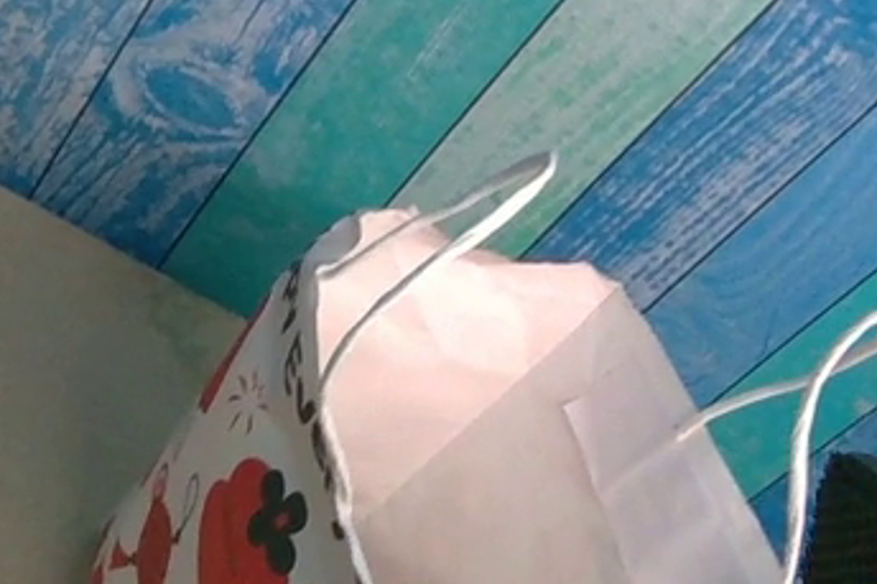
What's the hand-relative offset to the bag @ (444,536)?
(a) 4.0 centimetres to the right, then 27.4 centimetres down, then 25.1 centimetres forward (b) 4.0 centimetres to the left, then 27.4 centimetres down, then 25.1 centimetres forward (c) 4.0 centimetres to the right, then 27.4 centimetres up, then 25.1 centimetres forward (d) 4.0 centimetres to the left, then 27.4 centimetres up, then 25.1 centimetres forward
=> a
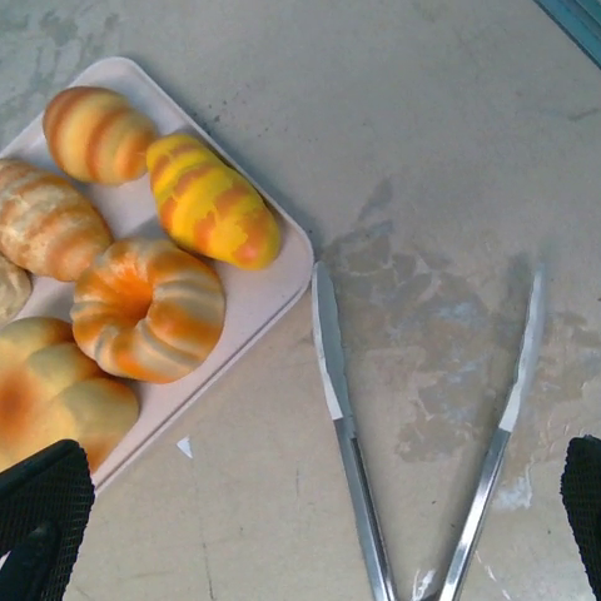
What's the hand-relative offset to the yellow-orange roll @ (99,137)?
(a) 15.4 centimetres to the left, then 1.6 centimetres up, then 27.2 centimetres forward (b) 15.4 centimetres to the right, then 1.6 centimetres up, then 27.2 centimetres forward
=> a
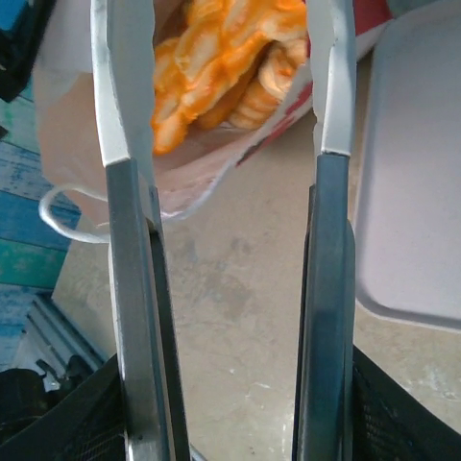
What's the hand-relative offset to the golden-orange knotted roll @ (204,62)?
(a) 2.5 centimetres to the left, then 5.3 centimetres down, then 22.3 centimetres forward (b) 2.5 centimetres to the left, then 5.3 centimetres up, then 22.3 centimetres forward (c) 2.5 centimetres to the right, then 5.3 centimetres up, then 22.3 centimetres forward (d) 2.5 centimetres to the right, then 5.3 centimetres down, then 22.3 centimetres forward
=> b
